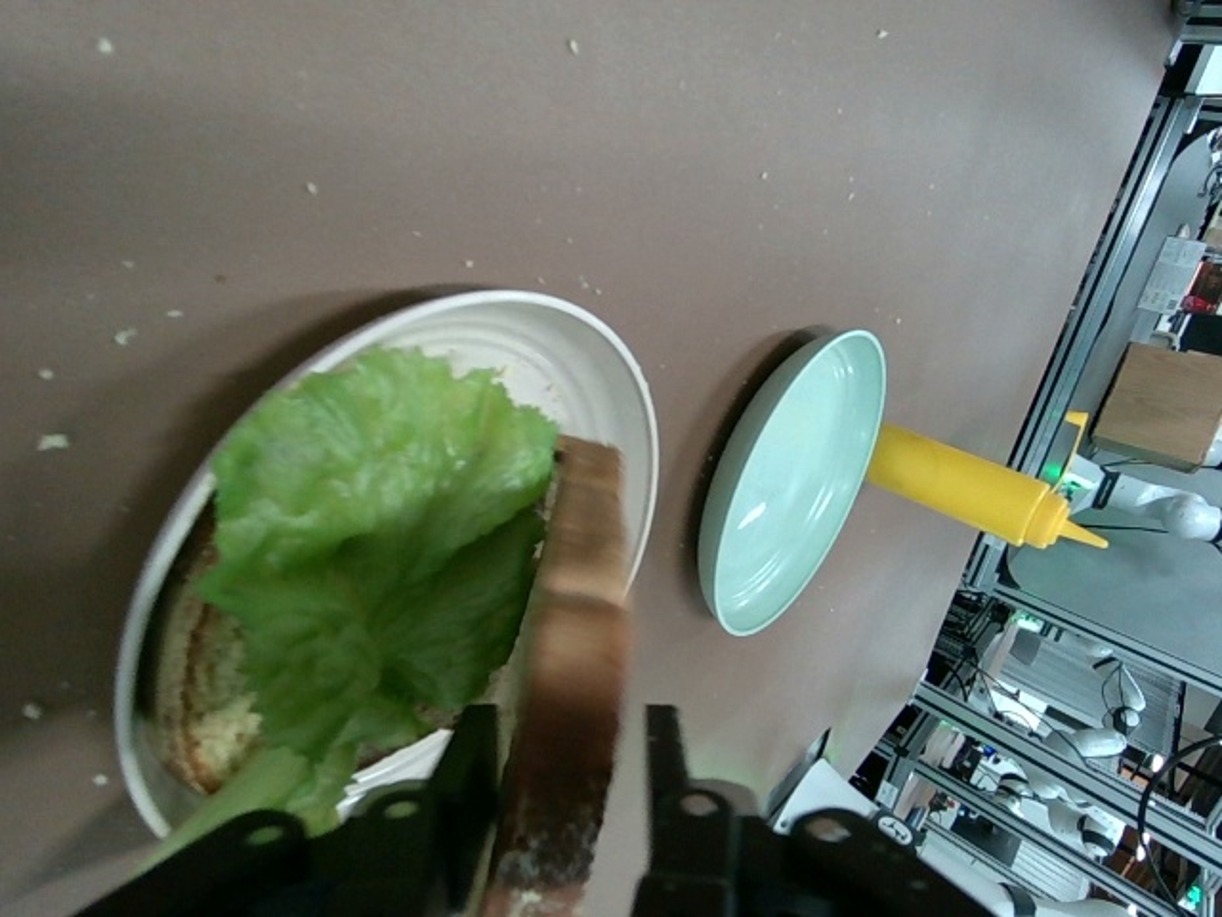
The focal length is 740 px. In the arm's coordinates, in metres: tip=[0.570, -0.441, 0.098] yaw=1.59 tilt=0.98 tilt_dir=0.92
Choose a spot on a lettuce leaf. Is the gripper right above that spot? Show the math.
Lettuce leaf: at (371, 543)
Where the gripper would land: (388, 603)
Gap right in the picture: about 0.001 m
Gap up in the picture: about 0.020 m
Picture right, in the arm's axes = (cos(yaw), sin(yaw)) = (cos(1.59), sin(1.59)) = (-0.019, 1.000)
Picture up, in the arm's axes = (-sin(yaw), cos(yaw)) = (-1.000, -0.019)
Move = gap right * picture right + gap up * picture up = 0.001 * (-0.019, 1.000) + 0.020 * (-1.000, -0.019) = (-0.020, 0.001) m
Goal = tip + move = (0.570, -0.441) + (-0.020, 0.001) = (0.550, -0.440) m
Length of the move = sqrt((-0.020)^2 + 0.001^2) = 0.02002 m
Lined up (within 0.02 m)? 0.02002 >= 0.02, so no
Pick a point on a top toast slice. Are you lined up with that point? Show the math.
Top toast slice: at (575, 667)
Where the gripper would land: (388, 603)
Gap right in the picture: about -0.008 m, after correcting for the viewing angle (in raw pixels, the point is right of the landing spot)
Gap up in the picture: about 0.045 m, after correcting for the viewing angle (in raw pixels, the point is below the landing spot)
Picture right, in the arm's axes = (cos(yaw), sin(yaw)) = (cos(1.59), sin(1.59)) = (-0.019, 1.000)
Picture up, in the arm's axes = (-sin(yaw), cos(yaw)) = (-1.000, -0.019)
Move = gap right * picture right + gap up * picture up = -0.008 * (-0.019, 1.000) + 0.045 * (-1.000, -0.019) = (-0.045, -0.009) m
Goal = tip + move = (0.570, -0.441) + (-0.045, -0.009) = (0.525, -0.450) m
Length of the move = sqrt((-0.045)^2 + (-0.009)^2) = 0.046 m
Lined up (within 0.02 m)? 0.046 >= 0.02, so no
